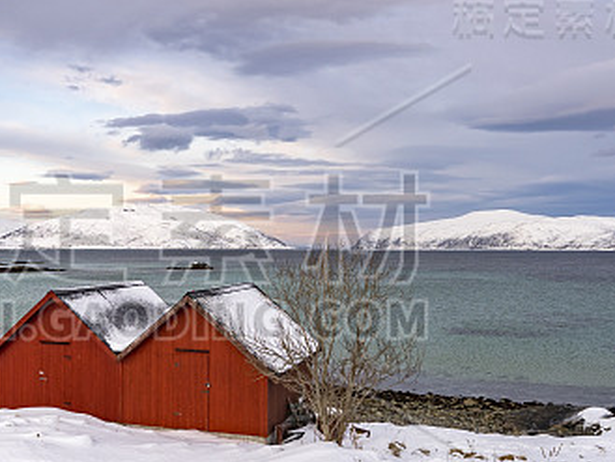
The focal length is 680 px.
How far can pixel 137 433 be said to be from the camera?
70.5ft

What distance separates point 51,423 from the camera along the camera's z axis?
19743mm

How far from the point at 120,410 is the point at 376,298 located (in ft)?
32.1

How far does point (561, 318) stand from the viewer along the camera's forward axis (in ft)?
247

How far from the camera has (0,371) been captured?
928 inches

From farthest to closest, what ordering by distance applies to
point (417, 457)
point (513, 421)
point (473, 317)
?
point (473, 317)
point (513, 421)
point (417, 457)

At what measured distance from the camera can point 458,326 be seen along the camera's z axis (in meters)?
66.3

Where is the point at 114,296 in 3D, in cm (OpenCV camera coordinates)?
(-764, 267, 2618)

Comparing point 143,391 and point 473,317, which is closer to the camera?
point 143,391

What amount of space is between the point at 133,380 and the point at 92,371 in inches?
65.2

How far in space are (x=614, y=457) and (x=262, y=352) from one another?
1021cm

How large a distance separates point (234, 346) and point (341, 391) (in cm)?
365

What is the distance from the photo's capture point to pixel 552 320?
7334 cm

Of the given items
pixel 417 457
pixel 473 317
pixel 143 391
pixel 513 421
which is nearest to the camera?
pixel 417 457

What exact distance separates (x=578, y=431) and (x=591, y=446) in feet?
24.3

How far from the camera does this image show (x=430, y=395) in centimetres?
3872

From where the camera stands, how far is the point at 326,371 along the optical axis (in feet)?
69.0

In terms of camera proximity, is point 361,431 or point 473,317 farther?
point 473,317

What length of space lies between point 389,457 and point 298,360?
15.9ft

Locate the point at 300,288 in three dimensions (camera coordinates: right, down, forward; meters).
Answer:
(-0.32, 1.70, 19.77)

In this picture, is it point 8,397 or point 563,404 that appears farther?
point 563,404

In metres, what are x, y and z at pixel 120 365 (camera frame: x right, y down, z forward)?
(-6.53, 4.79, 23.00)

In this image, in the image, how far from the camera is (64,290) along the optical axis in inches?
978
